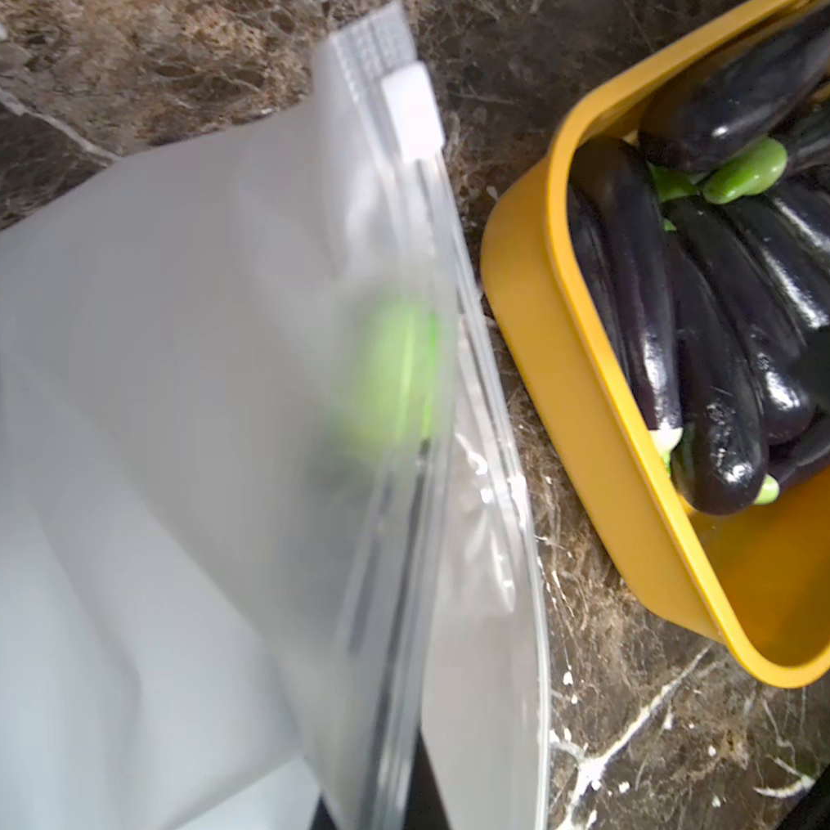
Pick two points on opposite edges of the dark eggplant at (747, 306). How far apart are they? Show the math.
True span: about 12.3 cm
Edges: (702, 202), (801, 429)
Apparent span = sqrt((801 - 702)^2 + (429 - 202)^2) = 248 px
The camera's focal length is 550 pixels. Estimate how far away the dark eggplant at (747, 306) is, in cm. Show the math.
Distance from the camera = focal length * true span / apparent span = 550 * 12.3 / 248 = 27.3 cm
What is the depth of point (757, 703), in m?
0.330
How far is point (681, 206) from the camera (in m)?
0.280
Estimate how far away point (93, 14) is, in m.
0.206
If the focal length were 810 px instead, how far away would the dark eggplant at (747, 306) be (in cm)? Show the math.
Distance from the camera = focal length * true span / apparent span = 810 * 12.3 / 248 = 40.2 cm
